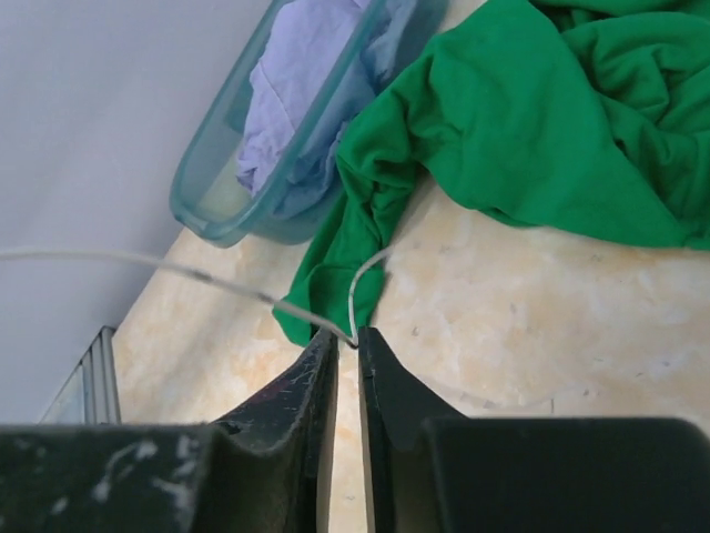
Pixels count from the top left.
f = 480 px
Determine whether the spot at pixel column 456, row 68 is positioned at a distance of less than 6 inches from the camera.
nope
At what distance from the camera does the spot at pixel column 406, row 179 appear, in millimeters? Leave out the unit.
358
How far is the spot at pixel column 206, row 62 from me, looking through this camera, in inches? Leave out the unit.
26.6
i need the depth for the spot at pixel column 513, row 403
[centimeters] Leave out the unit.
25.7
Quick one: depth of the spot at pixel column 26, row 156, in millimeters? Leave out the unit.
629
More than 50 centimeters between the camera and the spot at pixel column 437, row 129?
nope
